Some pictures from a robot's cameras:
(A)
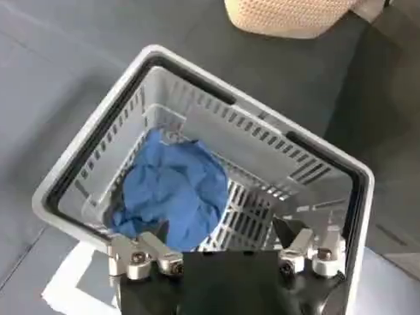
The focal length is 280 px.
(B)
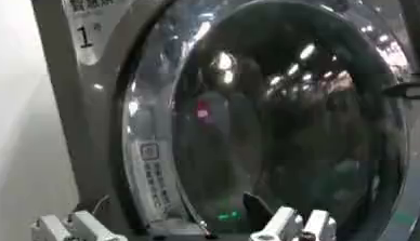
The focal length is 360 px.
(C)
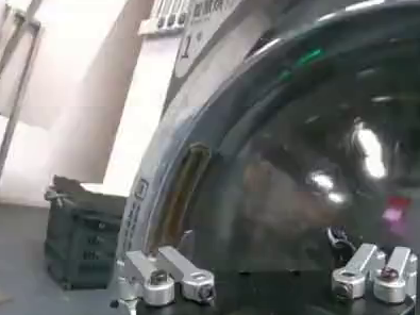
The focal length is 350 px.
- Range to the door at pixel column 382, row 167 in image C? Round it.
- 0.28 m.
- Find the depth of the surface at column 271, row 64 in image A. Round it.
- 0.77 m.
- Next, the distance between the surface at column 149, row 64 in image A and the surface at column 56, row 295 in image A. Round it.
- 0.41 m.
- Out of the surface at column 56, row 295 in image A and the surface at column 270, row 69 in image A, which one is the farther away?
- The surface at column 270, row 69 in image A.
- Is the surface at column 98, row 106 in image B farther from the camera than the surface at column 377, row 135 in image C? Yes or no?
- Yes.
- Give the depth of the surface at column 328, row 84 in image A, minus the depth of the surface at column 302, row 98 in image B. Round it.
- 0.15 m.
